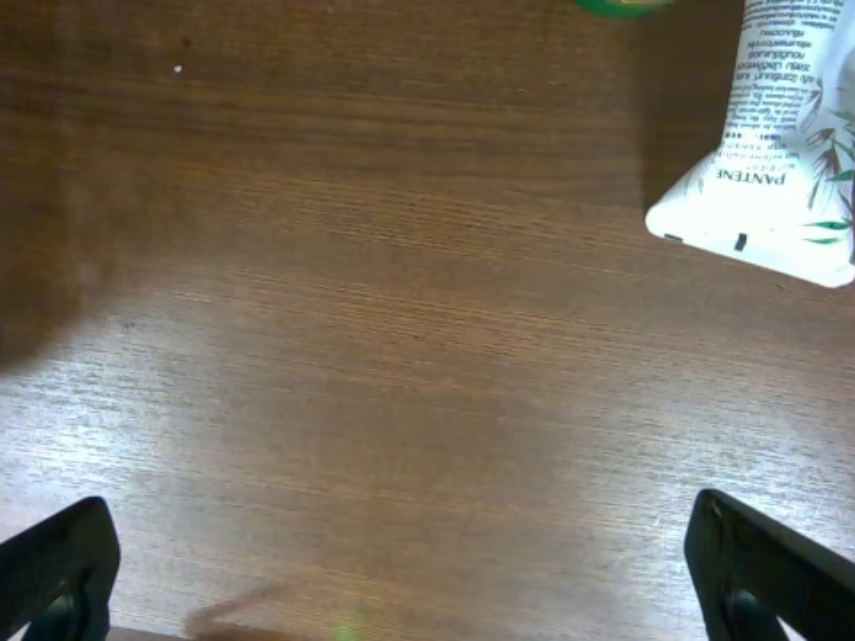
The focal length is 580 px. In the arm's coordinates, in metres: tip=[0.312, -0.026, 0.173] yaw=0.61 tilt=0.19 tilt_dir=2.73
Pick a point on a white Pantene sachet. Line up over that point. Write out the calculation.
White Pantene sachet: at (757, 205)
Going straight down, the gripper lands at: (443, 280)
Gap right in the image ≈ 0.113 m
Gap up in the image ≈ 0.041 m
Image right, in the arm's axes = (cos(yaw), sin(yaw)) = (cos(0.61), sin(0.61)) = (0.820, 0.573)
Image up, in the arm's axes = (-sin(yaw), cos(yaw)) = (-0.573, 0.820)
Move = gap right × image right + gap up × image up = 0.113 × (0.820, 0.573) + 0.041 × (-0.573, 0.820) = (0.069, 0.098) m
New position = tip + move = (0.312, -0.026) + (0.069, 0.098) = (0.381, 0.072) m
Distance to move = √(0.069² + 0.098²) = 0.120 m
Already lined up (within 0.02 m)? 0.120 ≥ 0.02, so no
